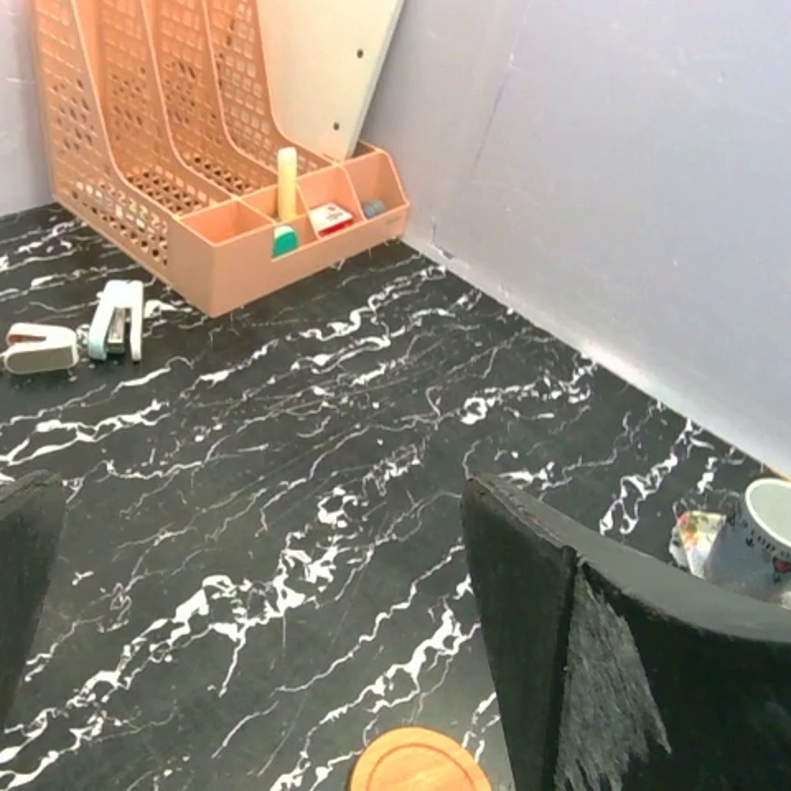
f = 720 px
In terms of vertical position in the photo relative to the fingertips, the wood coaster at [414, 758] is further down.
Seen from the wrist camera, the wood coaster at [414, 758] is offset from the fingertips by 8.2cm right.
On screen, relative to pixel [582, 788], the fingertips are higher.
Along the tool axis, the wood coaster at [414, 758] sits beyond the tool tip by 3.1cm.
